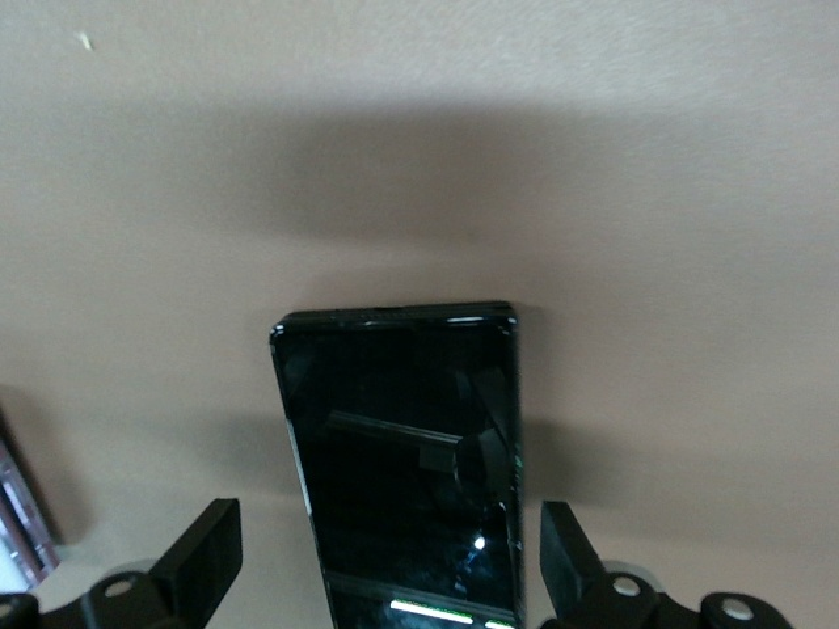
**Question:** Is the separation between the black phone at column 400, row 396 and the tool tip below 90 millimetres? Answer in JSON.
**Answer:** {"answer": true}

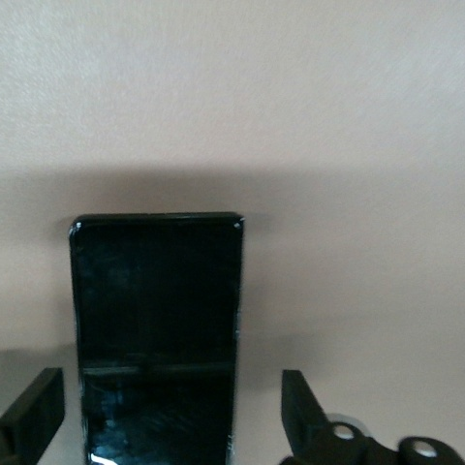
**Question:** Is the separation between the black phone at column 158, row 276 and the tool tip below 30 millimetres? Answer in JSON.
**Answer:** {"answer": false}

